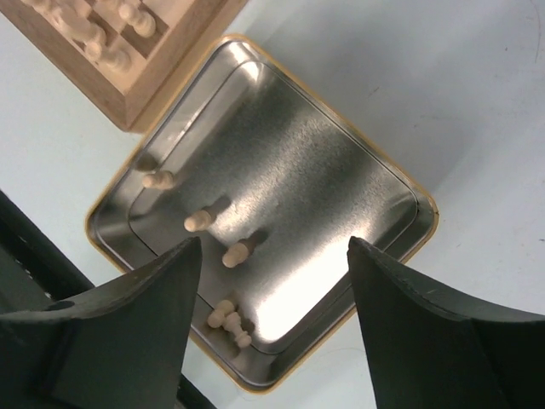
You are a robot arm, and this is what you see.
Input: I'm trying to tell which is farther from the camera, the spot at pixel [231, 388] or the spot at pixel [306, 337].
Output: the spot at pixel [231, 388]
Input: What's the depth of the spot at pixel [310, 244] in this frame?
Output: 262 mm
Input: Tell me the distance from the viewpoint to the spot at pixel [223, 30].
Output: 257 mm
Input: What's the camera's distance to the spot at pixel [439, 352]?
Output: 65 mm
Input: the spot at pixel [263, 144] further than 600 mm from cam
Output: no
